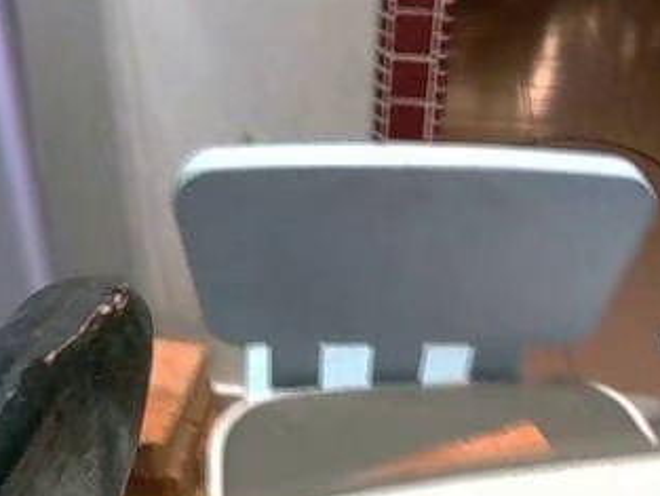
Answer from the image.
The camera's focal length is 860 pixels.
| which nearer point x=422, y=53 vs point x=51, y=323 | Point x=51, y=323. |
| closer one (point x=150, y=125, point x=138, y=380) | Point x=138, y=380. |
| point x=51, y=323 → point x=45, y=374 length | 1 cm. |
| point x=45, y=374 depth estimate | 7 cm. |
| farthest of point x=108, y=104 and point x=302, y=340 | Point x=108, y=104. |
